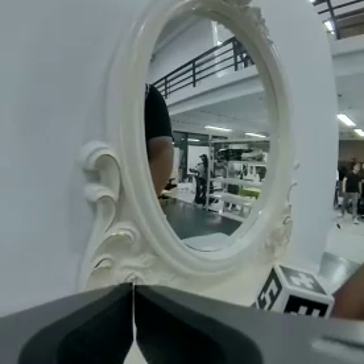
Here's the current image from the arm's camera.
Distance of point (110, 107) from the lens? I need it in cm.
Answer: 28.9 centimeters
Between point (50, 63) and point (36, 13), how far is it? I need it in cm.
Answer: 9.9 centimeters
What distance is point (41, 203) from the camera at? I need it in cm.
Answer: 26.2 centimeters
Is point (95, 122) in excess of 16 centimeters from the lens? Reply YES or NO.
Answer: YES
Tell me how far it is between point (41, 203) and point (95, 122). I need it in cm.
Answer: 16.4 centimeters
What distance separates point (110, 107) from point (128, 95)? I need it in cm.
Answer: 3.6 centimeters
